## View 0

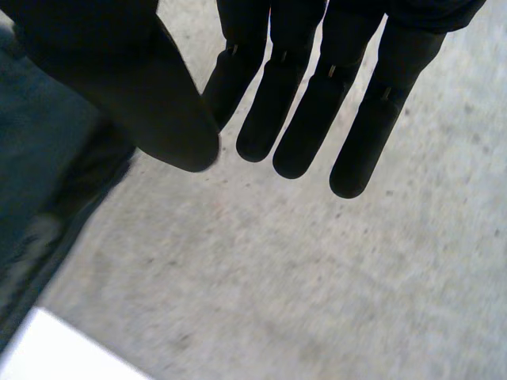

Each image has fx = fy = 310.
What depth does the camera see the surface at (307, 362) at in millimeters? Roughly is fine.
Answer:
about 476 millimetres
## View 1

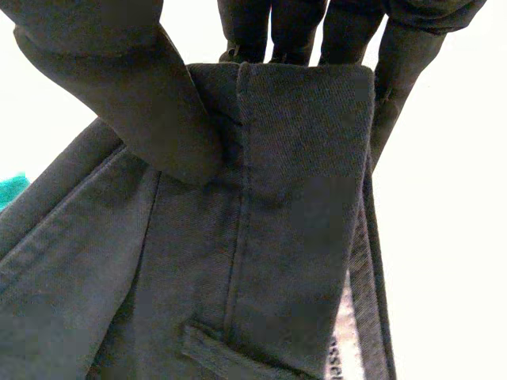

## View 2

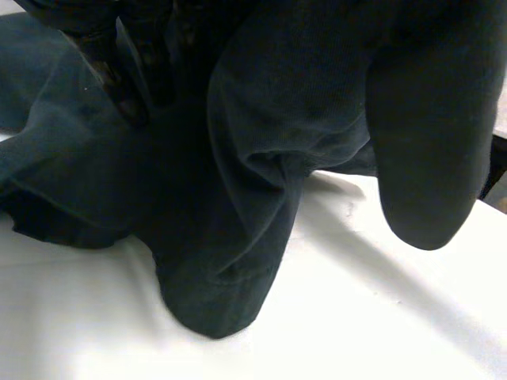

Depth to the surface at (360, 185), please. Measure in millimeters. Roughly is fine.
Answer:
about 397 millimetres
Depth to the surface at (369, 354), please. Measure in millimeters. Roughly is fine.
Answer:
about 196 millimetres
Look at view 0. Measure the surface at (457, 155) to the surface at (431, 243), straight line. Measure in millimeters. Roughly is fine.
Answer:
about 161 millimetres
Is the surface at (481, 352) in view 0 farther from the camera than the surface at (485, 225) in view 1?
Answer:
no
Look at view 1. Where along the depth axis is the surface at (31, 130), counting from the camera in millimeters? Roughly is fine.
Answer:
about 608 millimetres
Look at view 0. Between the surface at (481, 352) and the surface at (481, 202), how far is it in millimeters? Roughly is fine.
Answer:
about 231 millimetres
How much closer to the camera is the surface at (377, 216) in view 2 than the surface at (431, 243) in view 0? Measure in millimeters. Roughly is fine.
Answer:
165 millimetres
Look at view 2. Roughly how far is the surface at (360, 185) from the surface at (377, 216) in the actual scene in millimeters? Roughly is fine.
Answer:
about 69 millimetres
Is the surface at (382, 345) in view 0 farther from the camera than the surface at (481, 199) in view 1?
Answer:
no
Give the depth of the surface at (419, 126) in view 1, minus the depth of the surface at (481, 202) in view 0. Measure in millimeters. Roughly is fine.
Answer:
79 millimetres
